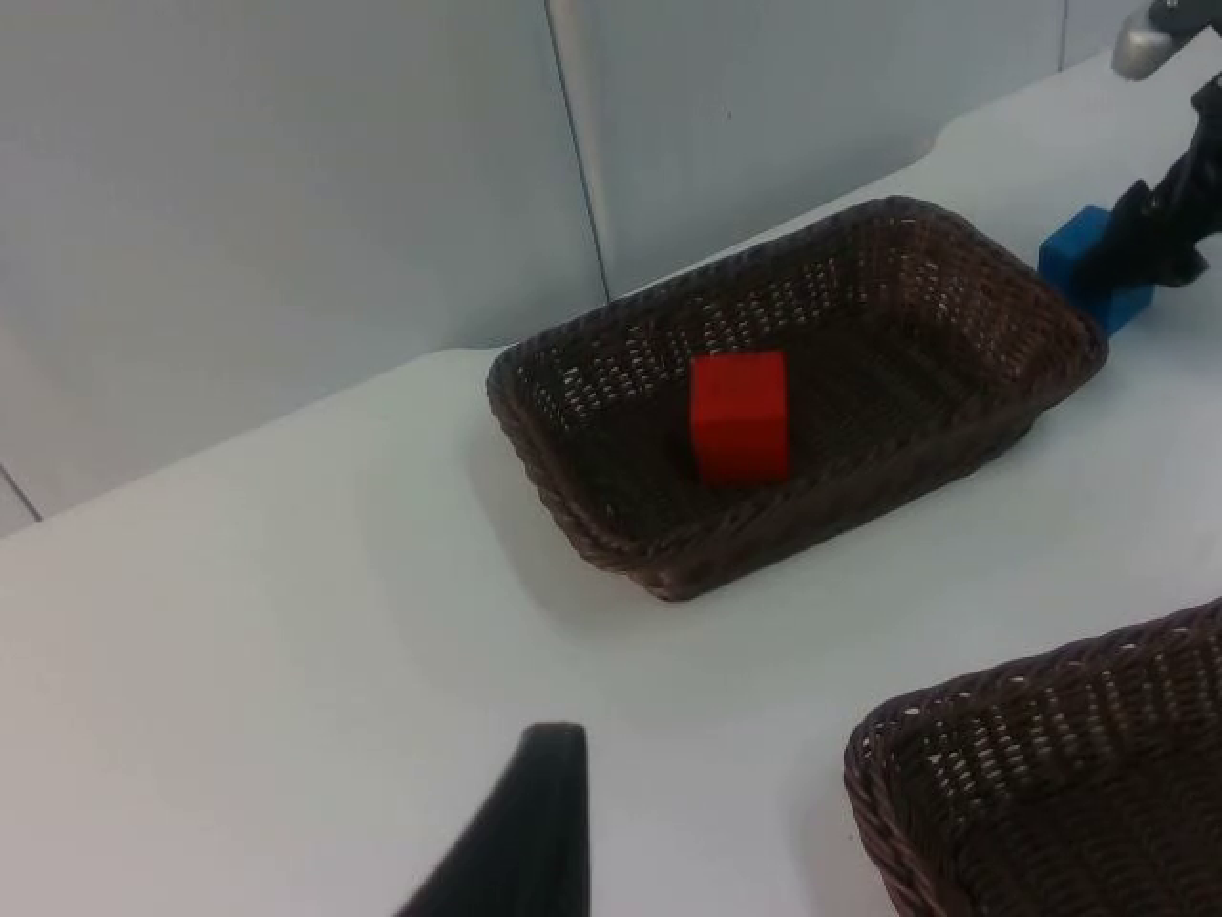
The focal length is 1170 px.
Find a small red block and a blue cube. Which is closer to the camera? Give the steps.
Small red block: at (739, 405), depth ≈ 59.9 cm
Blue cube: at (1114, 310), depth ≈ 68.2 cm
Comparison: 59.9 < 68.2
Closer to the camera: small red block
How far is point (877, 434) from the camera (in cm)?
64.5
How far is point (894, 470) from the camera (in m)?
0.572
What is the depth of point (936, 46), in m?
0.840
